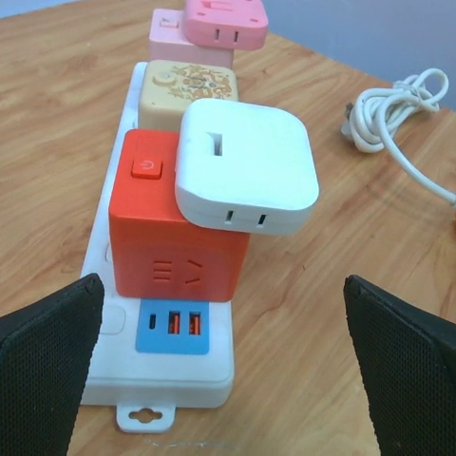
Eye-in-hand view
Say whether the red-orange cube socket appears up or down from the white power strip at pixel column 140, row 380 in the image.
Answer:
Up.
Should the gripper translate right or left in the image frame to decrease separation from the white power strip?
Answer:
Left.
To line up with the red-orange cube socket, should the gripper sidestep left or right?
Answer:
Left.
